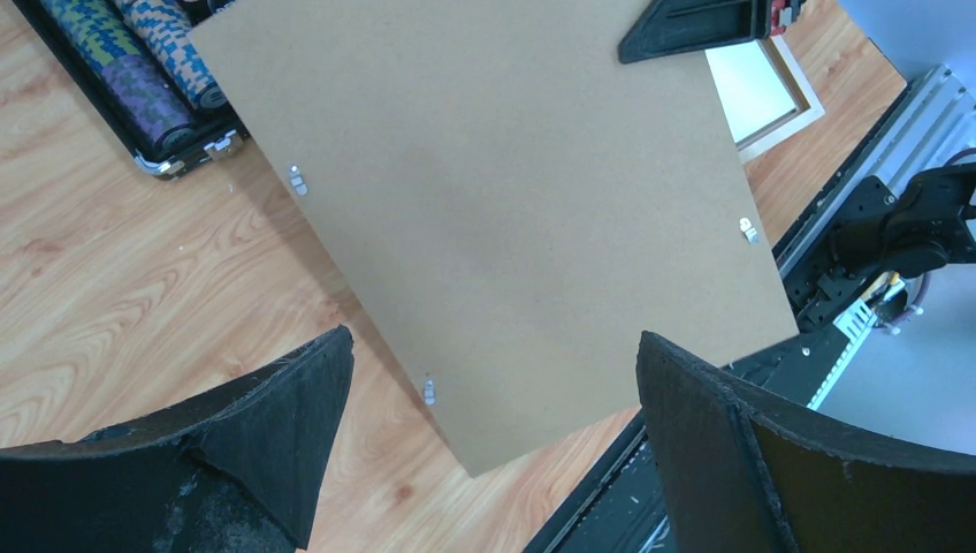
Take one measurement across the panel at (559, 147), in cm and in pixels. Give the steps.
Real size ≈ 29.8 cm
Opposite edges: (328, 252), (711, 79)
Size in the image = √((711 - 328)² + (252 - 79)²) = 420 px
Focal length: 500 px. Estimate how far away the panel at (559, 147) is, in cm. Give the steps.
Depth = focal length × real size / size in the image = 500 × 29.8 / 420 = 35.5 cm
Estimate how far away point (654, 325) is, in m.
0.380
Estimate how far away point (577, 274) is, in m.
0.373
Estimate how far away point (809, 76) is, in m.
0.590
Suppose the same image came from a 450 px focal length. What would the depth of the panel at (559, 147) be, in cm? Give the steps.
Depth = focal length × real size / size in the image = 450 × 29.8 / 420 = 31.9 cm
